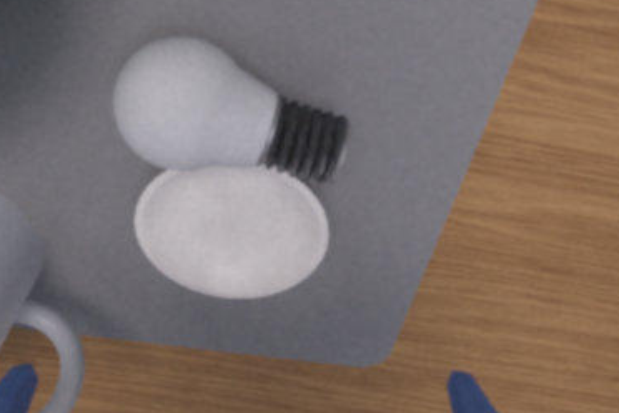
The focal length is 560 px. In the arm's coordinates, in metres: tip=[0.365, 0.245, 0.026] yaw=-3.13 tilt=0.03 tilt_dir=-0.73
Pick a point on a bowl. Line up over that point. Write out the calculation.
Bowl: pixel (232, 230)
Going straight down, the gripper lands at: (264, 167)
Offset right in the picture ≈ -0.014 m
Offset up in the picture ≈ -0.042 m
Picture right, in the arm's axes = (cos(yaw), sin(yaw)) = (cos(-3.13), sin(-3.13)) = (-1.000, -0.012)
Picture up, in the arm's axes = (-sin(yaw), cos(yaw)) = (0.012, -1.000)
Move = offset right × picture right + offset up × picture up = -0.014 × (-1.000, -0.012) + (-0.042) × (0.012, -1.000) = (0.013, 0.042) m
Goal = tip + move = (0.365, 0.245) + (0.013, 0.042) = (0.378, 0.287) m
Distance to move = √(0.013² + 0.042²) = 0.044 m
Lined up to begin with (within 0.02 m)? 0.044 ≥ 0.02, so no
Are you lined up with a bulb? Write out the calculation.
Bulb: pixel (220, 115)
Going straight down, the gripper lands at: (264, 167)
Offset right in the picture ≈ -0.012 m
Offset up in the picture ≈ 0.036 m
Picture right, in the arm's axes = (cos(yaw), sin(yaw)) = (cos(-3.13), sin(-3.13)) = (-1.000, -0.012)
Picture up, in the arm's axes = (-sin(yaw), cos(yaw)) = (0.012, -1.000)
Move = offset right × picture right + offset up × picture up = -0.012 × (-1.000, -0.012) + 0.036 × (0.012, -1.000) = (0.012, -0.036) m
Goal = tip + move = (0.365, 0.245) + (0.012, -0.036) = (0.377, 0.209) m
Distance to move = √(0.012² + (-0.036)²) = 0.038 m
Lined up (within 0.02 m)? 0.038 ≥ 0.02, so no
